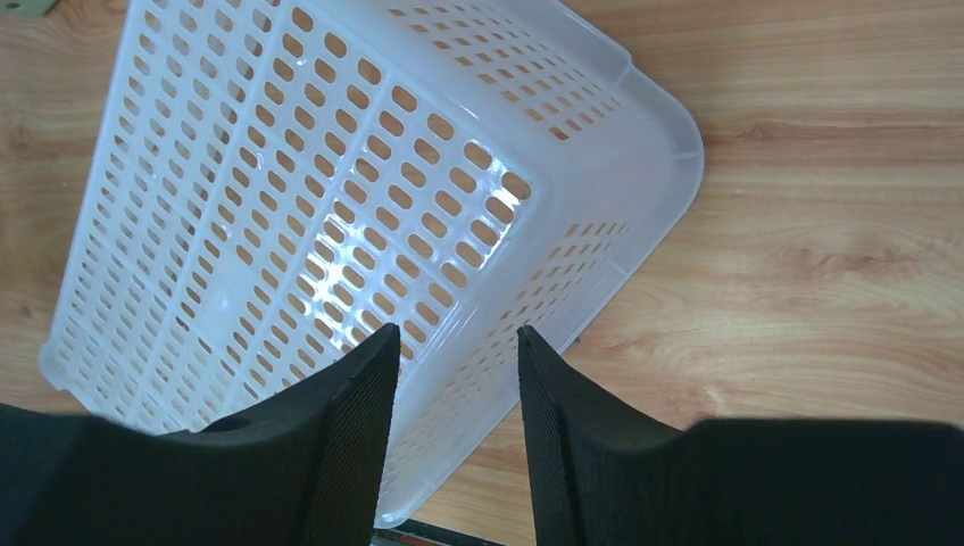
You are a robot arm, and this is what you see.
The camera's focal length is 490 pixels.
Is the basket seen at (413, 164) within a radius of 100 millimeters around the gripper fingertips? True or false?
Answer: true
